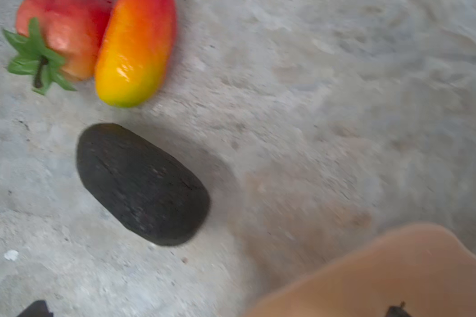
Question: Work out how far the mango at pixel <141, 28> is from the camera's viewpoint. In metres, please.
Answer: The depth is 0.204 m.

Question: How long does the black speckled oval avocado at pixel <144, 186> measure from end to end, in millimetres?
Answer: It's about 93 mm long.

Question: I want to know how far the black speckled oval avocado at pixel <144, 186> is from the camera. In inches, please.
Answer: I'd say 7.2 in.

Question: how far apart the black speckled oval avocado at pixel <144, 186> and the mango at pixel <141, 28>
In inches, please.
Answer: Roughly 3.9 in.

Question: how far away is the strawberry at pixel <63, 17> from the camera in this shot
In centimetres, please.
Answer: The strawberry at pixel <63, 17> sits about 20.4 cm away.

